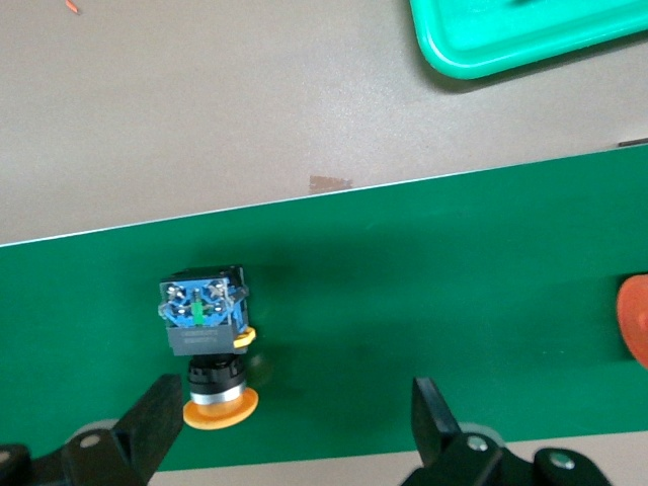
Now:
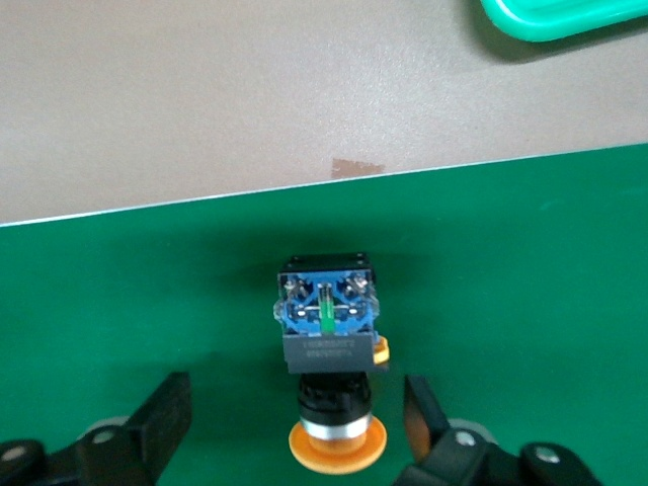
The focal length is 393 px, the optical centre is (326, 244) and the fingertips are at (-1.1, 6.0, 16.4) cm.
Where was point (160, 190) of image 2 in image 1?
[169, 206]
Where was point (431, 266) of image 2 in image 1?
[388, 266]
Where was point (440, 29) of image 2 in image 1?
[394, 68]
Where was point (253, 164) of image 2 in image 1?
[245, 182]
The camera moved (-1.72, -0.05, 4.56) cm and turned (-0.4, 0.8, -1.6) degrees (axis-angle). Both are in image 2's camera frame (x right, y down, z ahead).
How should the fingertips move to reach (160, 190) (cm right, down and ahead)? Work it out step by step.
Match in image 1: (169, 206)
Lens distortion: small
Without the rotation = (169, 206) rotated by (0.4, -0.8, 1.6) degrees = (164, 199)
Disparity in y = 199 − 190 = 9 px, too small to triangulate
Depth ≈ 23.4 cm
Right of the camera = (x − centre x) × depth / focal length = (160 − 326) × 23.4 / 393 = -9.9 cm
Down from the camera = (y − centre y) × depth / focal length = (190 − 244) × 23.4 / 393 = -3.2 cm
From the fingertips = (right, down, depth) − fingertips = (-9.9, -3.2, 23.4) − (-1.1, 6.0, 16.4) = (-8.8, -9.2, 7.0) cm
Between the fingers? no
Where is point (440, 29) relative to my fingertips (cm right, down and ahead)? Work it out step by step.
Match in image 1: (394, 68)
Lens distortion: small
Without the rotation = (394, 68) rotated by (0.4, -0.8, 1.6) degrees = (393, 67)
Disparity in x = 393 − 440 = -47 px
Pixels from centre = 393 − 326 = 67 px
Depth = (focal length × move right − pixels from centre × move ahead) / disparity = (393 × (-1.72) − 67 × 4.56) / (-47) = (-675.96 − 305.52) / (-47) = -981.48 / (-47) = 20.9 cm
Right of the camera ≈ 6.2 cm
Down from the camera ≈ -11.6 cm
From the fingertips = (right, down, depth) − fingertips = (6.2, -11.6, 20.9) − (-1.1, 6.0, 16.4) = (7.3, -17.6, 4.5) cm
Between the fingers? no
